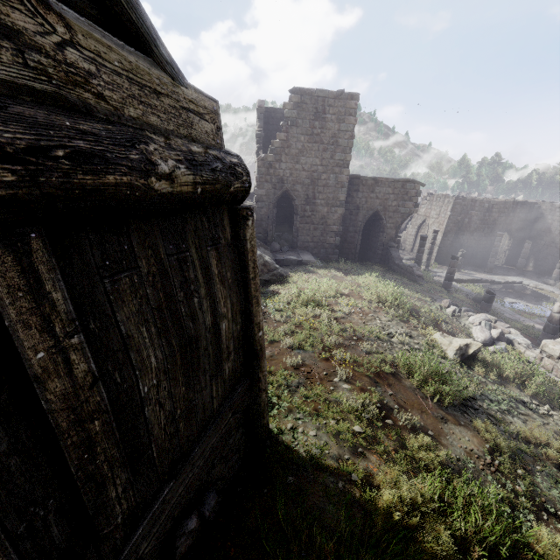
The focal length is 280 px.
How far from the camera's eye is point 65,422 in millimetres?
1240

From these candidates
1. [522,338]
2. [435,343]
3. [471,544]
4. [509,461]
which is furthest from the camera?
[522,338]

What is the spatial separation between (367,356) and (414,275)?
43.5ft

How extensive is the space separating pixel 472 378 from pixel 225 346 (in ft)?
27.1

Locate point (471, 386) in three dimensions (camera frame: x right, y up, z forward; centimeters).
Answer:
(516, -287, 756)

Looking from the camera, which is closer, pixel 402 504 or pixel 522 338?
pixel 402 504

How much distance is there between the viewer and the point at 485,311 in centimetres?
1619

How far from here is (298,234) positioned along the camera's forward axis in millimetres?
19328

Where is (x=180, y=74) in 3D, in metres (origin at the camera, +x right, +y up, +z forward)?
(-0.68, 1.40, 1.91)

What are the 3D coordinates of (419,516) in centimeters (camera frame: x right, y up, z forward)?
(168, -285, 338)

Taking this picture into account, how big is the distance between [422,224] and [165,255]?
35.7m

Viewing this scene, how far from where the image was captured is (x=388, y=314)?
10.6m

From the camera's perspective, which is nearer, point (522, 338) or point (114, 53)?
point (114, 53)

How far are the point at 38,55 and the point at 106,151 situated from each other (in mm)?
376

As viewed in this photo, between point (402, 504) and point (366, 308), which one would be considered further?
point (366, 308)

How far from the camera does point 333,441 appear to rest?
4.34 meters

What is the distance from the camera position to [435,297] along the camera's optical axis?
53.4 ft

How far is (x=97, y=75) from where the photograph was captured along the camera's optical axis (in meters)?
1.33

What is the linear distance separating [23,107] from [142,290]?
98cm

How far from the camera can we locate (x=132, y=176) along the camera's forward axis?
1426 millimetres

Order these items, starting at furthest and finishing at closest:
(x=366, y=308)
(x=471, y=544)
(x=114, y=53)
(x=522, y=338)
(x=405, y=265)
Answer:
(x=405, y=265)
(x=522, y=338)
(x=366, y=308)
(x=471, y=544)
(x=114, y=53)

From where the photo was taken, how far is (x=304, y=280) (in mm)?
13633

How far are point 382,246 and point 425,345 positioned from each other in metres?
13.5
